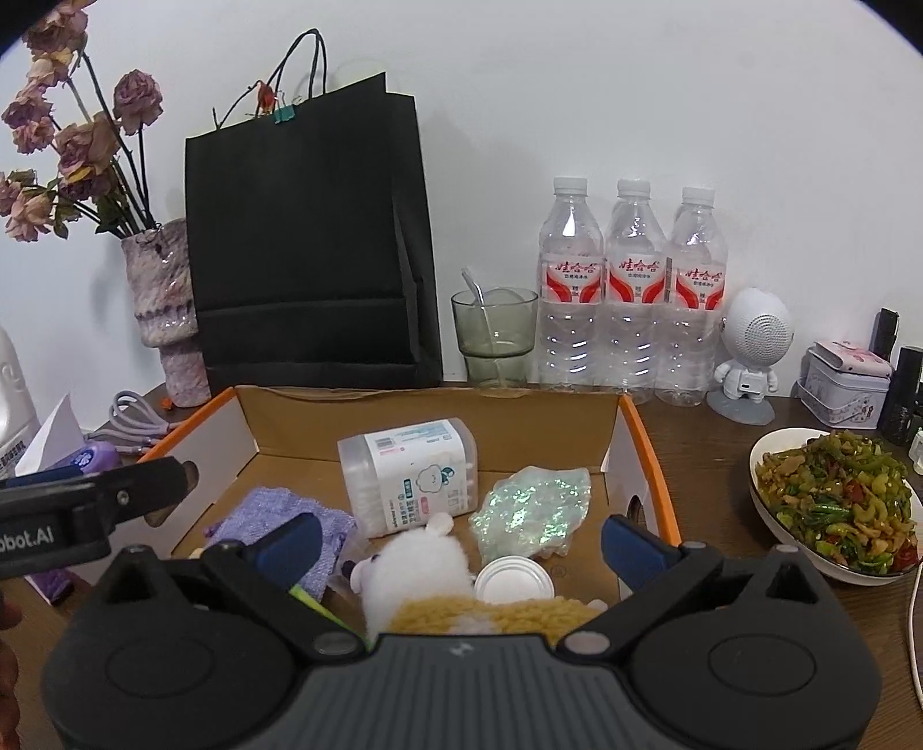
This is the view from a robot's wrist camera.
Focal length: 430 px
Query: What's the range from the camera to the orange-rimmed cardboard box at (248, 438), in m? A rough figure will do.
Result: 0.36 meters
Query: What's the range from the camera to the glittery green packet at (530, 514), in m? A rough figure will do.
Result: 0.23 meters
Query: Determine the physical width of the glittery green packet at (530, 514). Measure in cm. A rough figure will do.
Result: 7 centimeters
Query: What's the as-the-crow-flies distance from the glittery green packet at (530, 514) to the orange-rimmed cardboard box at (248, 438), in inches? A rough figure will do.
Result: 11 inches
